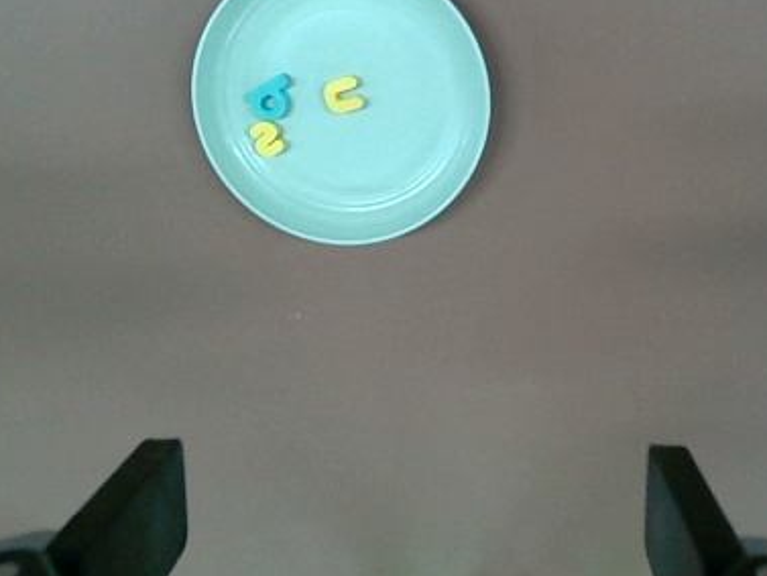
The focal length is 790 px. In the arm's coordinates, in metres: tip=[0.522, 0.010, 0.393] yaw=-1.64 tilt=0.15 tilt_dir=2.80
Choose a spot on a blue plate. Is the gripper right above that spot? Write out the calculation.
Blue plate: pixel (363, 174)
Spot straight below the gripper: (475, 120)
Gap right in the image ≈ -0.080 m
Gap up in the image ≈ -0.041 m
Image right, in the arm's axes = (cos(yaw), sin(yaw)) = (cos(-1.64), sin(-1.64)) = (-0.069, -0.998)
Image up, in the arm's axes = (-sin(yaw), cos(yaw)) = (0.998, -0.069)
Move = gap right · image right + gap up · image up = -0.080 · (-0.069, -0.998) + (-0.041) · (0.998, -0.069) = (-0.035, 0.083) m
Target = tip + move = (0.522, 0.010) + (-0.035, 0.083) = (0.487, 0.093) m
Distance to move = √((-0.035)² + 0.083²) = 0.090 m
Lined up (within 0.02 m)? 0.090 ≥ 0.02, so no
